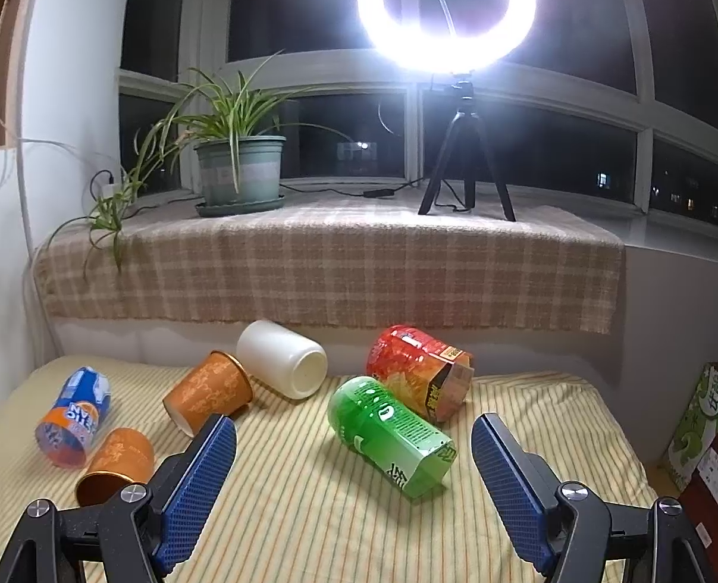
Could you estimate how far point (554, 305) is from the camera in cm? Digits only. 42.6
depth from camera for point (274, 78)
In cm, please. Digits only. 101.6
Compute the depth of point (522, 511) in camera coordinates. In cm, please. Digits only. 7.0
